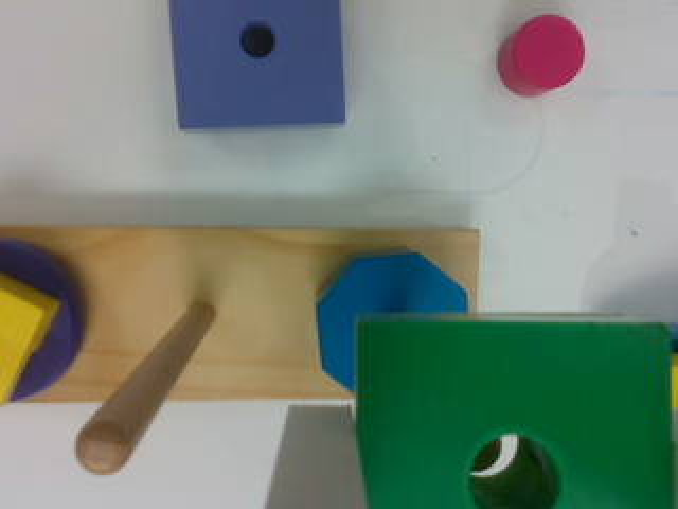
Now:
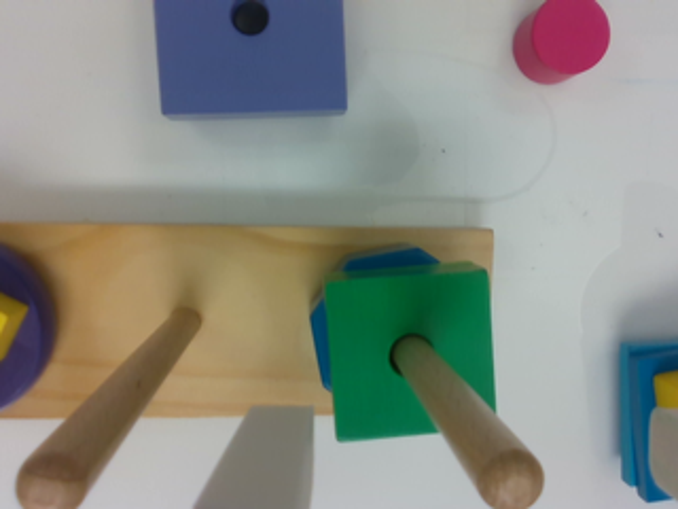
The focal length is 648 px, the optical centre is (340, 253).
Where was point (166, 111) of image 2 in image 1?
[183, 126]
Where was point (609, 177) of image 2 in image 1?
[586, 180]
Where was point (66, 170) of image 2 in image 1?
[92, 178]
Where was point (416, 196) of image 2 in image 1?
[410, 199]
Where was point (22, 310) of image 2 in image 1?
[55, 305]
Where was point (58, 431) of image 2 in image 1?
[105, 405]
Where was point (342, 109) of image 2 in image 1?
[341, 122]
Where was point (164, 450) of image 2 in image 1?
[182, 431]
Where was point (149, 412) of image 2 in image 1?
[172, 395]
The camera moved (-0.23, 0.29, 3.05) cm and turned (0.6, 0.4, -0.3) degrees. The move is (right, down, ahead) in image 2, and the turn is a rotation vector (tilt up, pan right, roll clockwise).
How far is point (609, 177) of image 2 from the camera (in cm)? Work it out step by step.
Same point in image 1: (586, 180)
Lens distortion: small
With the camera's turn undone = (586, 180) rotated by (-0.6, -0.4, 0.3) degrees = (581, 188)
Parallax in x = 581 - 609 = -28 px
Pixels from centre = 581 - 340 = 241 px
Depth = (focal length · move right - pixels from centre · move ahead) / parallax = (648 · (-0.23) - 241 · 3.05) / (-28) = (-149.04 - 735.05) / (-28) = -884.09 / (-28) = 31.6 cm
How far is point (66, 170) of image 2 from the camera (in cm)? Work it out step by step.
Same point in image 1: (92, 178)
Lens distortion: small
With the camera's turn undone = (92, 178) rotated by (-0.6, -0.4, 0.3) degrees = (87, 183)
Parallax in x = 87 - 66 = 21 px
Pixels from centre = 87 - 340 = -253 px
Depth = (focal length · move right - pixels from centre · move ahead) / parallax = (648 · (-0.23) - (-253) · 3.05) / 21 = (-149.04 - (-771.65)) / 21 = 622.61 / 21 = 29.6 cm
